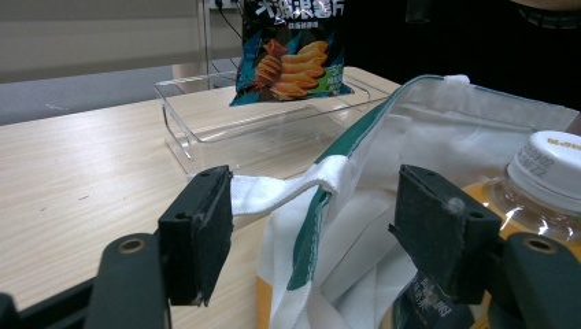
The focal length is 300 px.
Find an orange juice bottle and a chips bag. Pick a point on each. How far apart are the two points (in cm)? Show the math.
Orange juice bottle: pixel (547, 170), depth ≈ 10.5 cm
Chips bag: pixel (291, 52), depth ≈ 36.4 cm
Gap in the image plane ≈ 16.5 cm
Depth gap = 36.4 − 10.5 = 25.9 cm
Straight-line distance = √(gap in the image plane² + depth gap²) = √(16.5² + 25.9²) = 30.7 cm
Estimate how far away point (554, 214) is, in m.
0.109
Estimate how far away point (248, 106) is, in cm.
49.0
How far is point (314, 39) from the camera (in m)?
0.363
